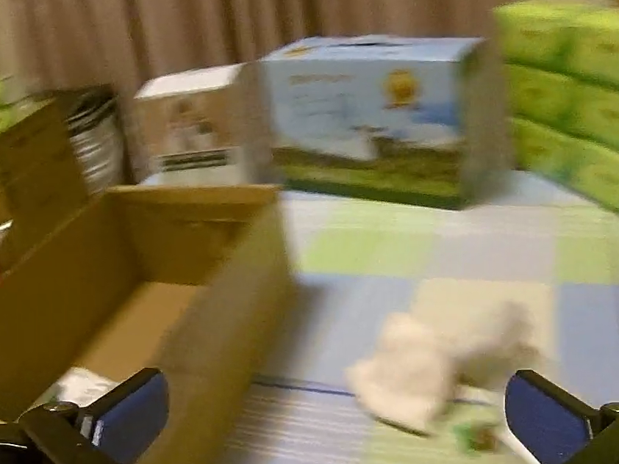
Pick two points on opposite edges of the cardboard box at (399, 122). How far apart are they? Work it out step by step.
Actual span ≈ 34.1 cm
Opposite edges: (273, 122), (504, 122)
Span in the image = 504 - 273 = 231 px
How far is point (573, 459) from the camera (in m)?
0.07
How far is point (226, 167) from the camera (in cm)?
75.6
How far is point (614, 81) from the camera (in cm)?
56.3
